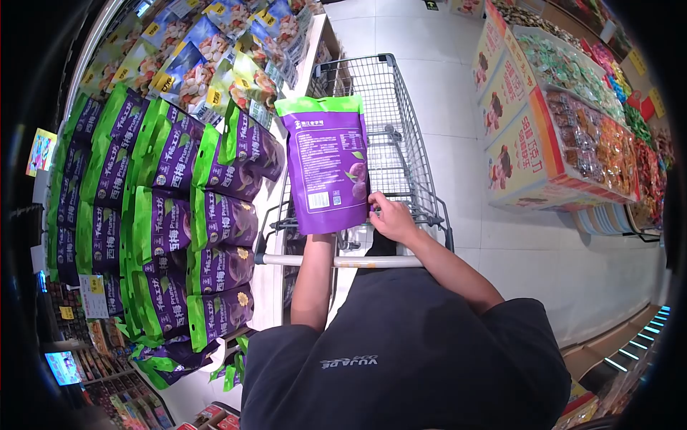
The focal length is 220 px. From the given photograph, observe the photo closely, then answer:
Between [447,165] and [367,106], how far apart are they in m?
0.770

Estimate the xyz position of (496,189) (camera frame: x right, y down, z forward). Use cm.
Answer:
(95.1, -18.5, 114.4)

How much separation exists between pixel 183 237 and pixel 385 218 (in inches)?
21.12

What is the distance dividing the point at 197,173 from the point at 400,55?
187.4 cm

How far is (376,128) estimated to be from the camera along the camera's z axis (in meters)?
1.006

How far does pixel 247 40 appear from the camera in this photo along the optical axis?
554 millimetres

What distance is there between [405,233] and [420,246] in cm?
4.3

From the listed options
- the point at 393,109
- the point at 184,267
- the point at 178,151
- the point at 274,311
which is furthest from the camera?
the point at 393,109

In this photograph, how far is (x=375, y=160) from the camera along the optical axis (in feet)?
3.307

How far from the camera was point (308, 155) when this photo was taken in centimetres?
40.6

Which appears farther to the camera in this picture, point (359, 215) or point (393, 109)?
point (393, 109)

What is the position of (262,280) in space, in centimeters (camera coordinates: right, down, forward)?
(-29.6, 22.1, 72.6)

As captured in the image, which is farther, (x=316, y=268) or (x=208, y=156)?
(x=208, y=156)

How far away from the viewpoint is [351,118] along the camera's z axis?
0.438 m

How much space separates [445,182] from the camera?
1.431 metres

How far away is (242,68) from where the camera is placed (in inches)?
20.09

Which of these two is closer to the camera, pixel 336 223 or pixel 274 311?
pixel 336 223

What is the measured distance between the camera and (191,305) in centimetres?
46.7

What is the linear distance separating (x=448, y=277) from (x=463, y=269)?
0.121 feet

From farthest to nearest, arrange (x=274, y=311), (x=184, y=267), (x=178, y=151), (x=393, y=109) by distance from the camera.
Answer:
(x=393, y=109) → (x=274, y=311) → (x=184, y=267) → (x=178, y=151)

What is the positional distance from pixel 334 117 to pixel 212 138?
388 millimetres

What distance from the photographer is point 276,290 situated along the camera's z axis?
696 millimetres

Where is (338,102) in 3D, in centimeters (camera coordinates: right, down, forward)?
(-1.7, -25.4, 43.5)
